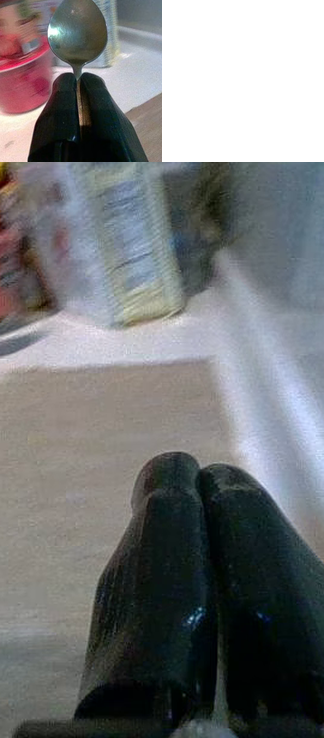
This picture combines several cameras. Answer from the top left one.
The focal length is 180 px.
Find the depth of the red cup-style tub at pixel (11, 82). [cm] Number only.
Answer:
23.2
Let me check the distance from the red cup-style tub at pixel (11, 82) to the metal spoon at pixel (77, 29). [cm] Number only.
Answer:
14.2
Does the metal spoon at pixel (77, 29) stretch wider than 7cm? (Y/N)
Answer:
N.
